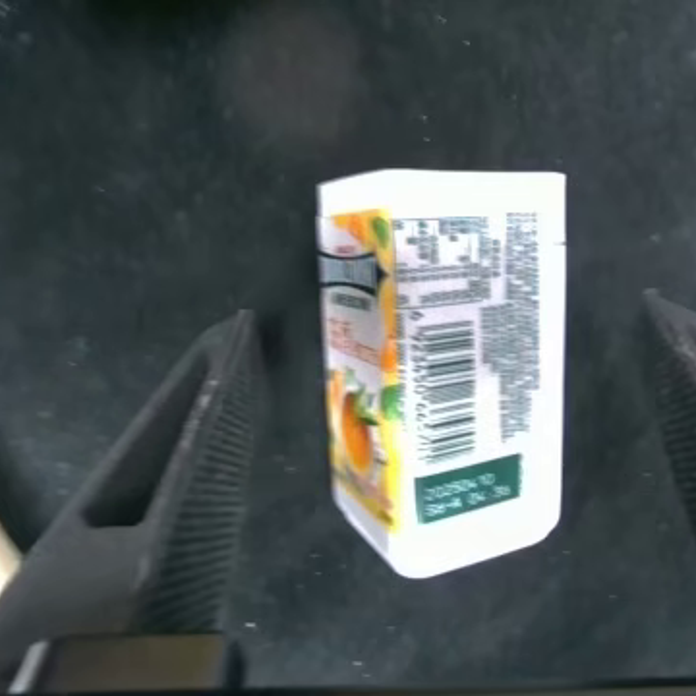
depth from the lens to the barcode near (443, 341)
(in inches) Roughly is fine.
Around 5 inches
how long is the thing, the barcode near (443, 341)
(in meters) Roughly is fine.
Around 0.03 meters
